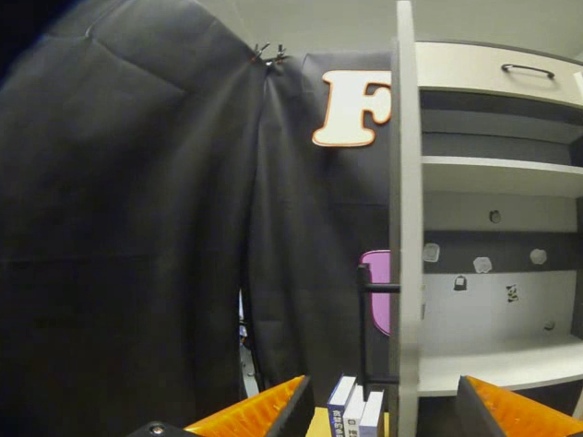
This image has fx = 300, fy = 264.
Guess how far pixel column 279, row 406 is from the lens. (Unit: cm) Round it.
11 centimetres
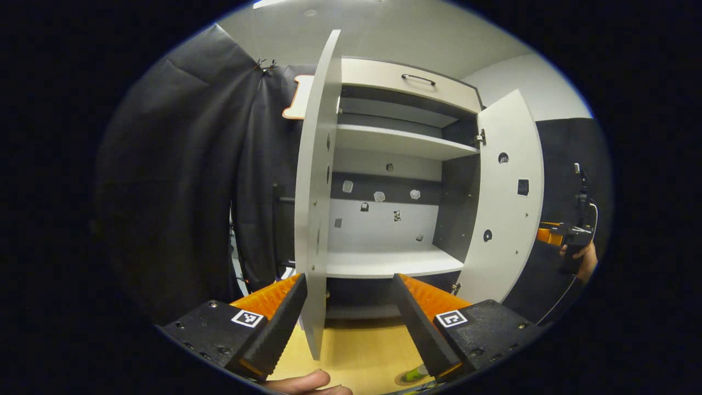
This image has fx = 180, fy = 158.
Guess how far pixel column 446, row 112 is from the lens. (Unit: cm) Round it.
48 centimetres
